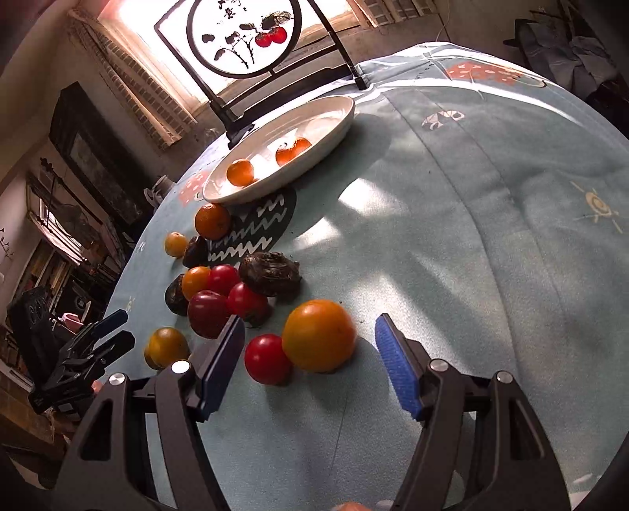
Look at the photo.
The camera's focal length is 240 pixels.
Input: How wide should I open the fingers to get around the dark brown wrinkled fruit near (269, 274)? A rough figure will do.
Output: Close to 4 cm.
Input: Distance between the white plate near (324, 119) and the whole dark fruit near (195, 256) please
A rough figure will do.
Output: Roughly 28 cm.
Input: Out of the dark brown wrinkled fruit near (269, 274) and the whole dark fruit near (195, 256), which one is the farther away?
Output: The whole dark fruit is more distant.
